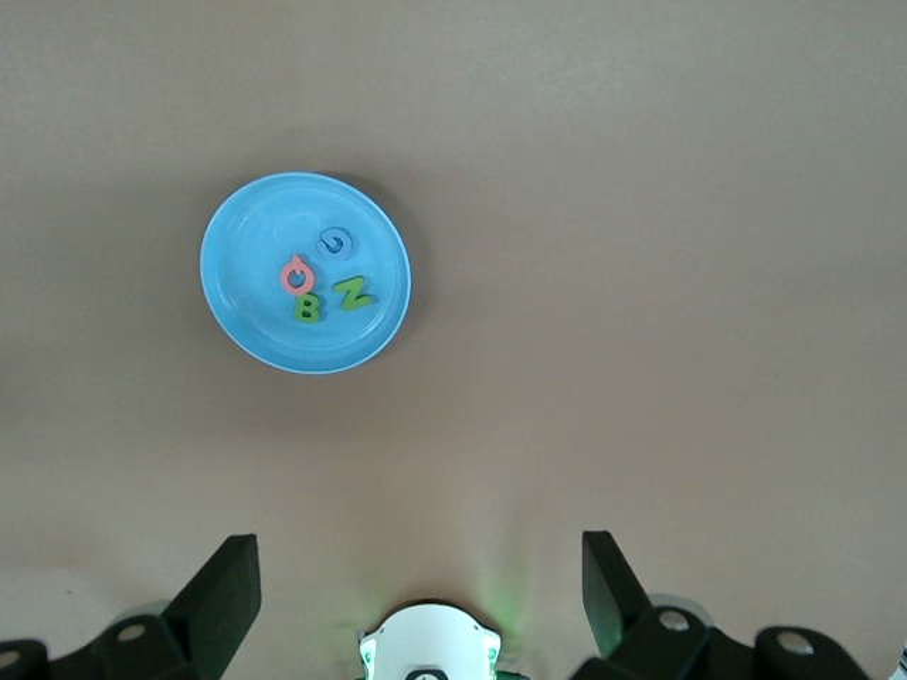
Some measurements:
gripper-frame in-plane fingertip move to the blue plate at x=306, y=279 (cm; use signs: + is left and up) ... [13, 8]
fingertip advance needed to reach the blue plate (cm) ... 38
